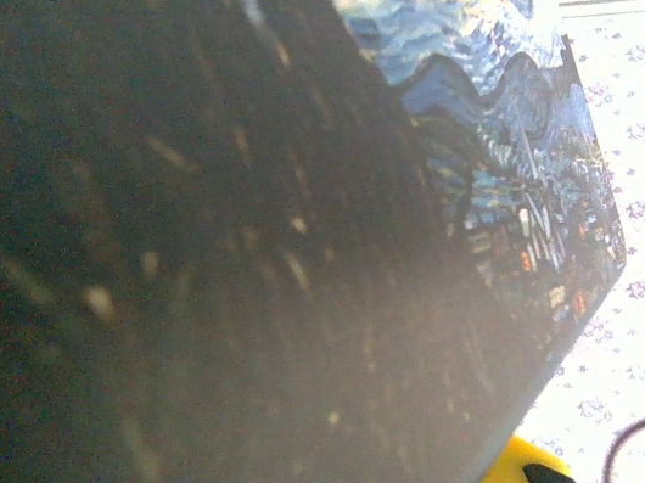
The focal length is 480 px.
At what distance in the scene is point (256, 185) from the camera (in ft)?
0.149

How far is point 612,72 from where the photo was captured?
682 mm

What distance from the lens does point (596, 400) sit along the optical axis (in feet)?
2.187

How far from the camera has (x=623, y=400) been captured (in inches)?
25.83

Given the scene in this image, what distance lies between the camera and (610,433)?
65.9 cm

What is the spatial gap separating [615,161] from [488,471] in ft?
2.480

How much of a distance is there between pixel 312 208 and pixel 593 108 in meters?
0.784

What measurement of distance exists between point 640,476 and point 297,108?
823 mm

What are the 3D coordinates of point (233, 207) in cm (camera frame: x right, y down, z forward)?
(-0.8, -0.3, 4.4)

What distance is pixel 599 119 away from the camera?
686mm

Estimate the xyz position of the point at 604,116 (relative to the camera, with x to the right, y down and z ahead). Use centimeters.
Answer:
(42.2, -18.8, 68.3)

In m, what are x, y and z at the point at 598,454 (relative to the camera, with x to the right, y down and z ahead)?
(0.396, 0.306, 0.662)

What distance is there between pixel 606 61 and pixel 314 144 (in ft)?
2.655

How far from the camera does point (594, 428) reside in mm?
666

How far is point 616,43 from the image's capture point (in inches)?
26.84

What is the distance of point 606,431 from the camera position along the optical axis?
66.0 centimetres

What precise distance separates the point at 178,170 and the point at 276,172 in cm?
1.0

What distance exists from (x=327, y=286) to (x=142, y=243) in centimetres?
1.9
